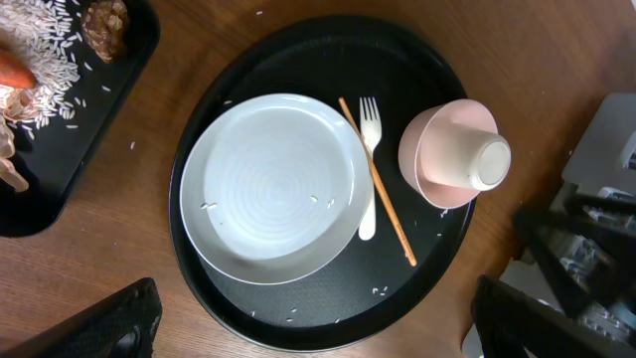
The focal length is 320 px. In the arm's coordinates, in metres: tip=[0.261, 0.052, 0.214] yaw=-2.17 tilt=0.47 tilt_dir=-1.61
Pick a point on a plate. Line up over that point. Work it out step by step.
Plate: at (276, 184)
Where the gripper would land: (222, 167)
Offset right in the picture ≈ 0.052 m
Offset up in the picture ≈ -0.020 m
Picture right, in the arm's axes = (cos(yaw), sin(yaw)) = (cos(-2.17), sin(-2.17)) = (-0.564, -0.826)
Picture up, in the arm's axes = (-sin(yaw), cos(yaw)) = (0.826, -0.564)
Move = offset right · picture right + offset up · picture up = 0.052 · (-0.564, -0.826) + (-0.020) · (0.826, -0.564) = (-0.046, -0.032) m
Goal = tip + move = (0.261, 0.052) + (-0.046, -0.032) = (0.215, 0.020) m
Distance to move = √((-0.046)² + (-0.032)²) = 0.056 m
Lined up already (within 0.02 m)? 0.056 ≥ 0.02, so no
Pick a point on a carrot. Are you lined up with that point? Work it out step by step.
Carrot: at (16, 75)
Where the gripper would land: (222, 167)
Offset right in the picture ≈ -0.134 m
Offset up in the picture ≈ 0.074 m
Picture right, in the arm's axes = (cos(yaw), sin(yaw)) = (cos(-2.17), sin(-2.17)) = (-0.564, -0.826)
Picture up, in the arm's axes = (-sin(yaw), cos(yaw)) = (0.826, -0.564)
Move = offset right · picture right + offset up · picture up = -0.134 · (-0.564, -0.826) + 0.074 · (0.826, -0.564) = (0.137, 0.069) m
Goal = tip + move = (0.261, 0.052) + (0.137, 0.069) = (0.398, 0.121) m
Distance to move = √(0.137² + 0.069²) = 0.153 m
Lined up (within 0.02 m)? 0.153 ≥ 0.02, so no
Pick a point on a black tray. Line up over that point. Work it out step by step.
Black tray: at (350, 56)
Where the gripper would land: (222, 167)
Offset right in the picture ≈ 0.129 m
Offset up in the picture ≈ 0.107 m
Picture right, in the arm's axes = (cos(yaw), sin(yaw)) = (cos(-2.17), sin(-2.17)) = (-0.564, -0.826)
Picture up, in the arm's axes = (-sin(yaw), cos(yaw)) = (0.826, -0.564)
Move = offset right · picture right + offset up · picture up = 0.129 · (-0.564, -0.826) + 0.107 · (0.826, -0.564) = (0.016, -0.167) m
Goal = tip + move = (0.261, 0.052) + (0.016, -0.167) = (0.277, -0.115) m
Distance to move = √(0.016² + (-0.167)²) = 0.168 m
Lined up already (within 0.02 m)? 0.168 ≥ 0.02, so no
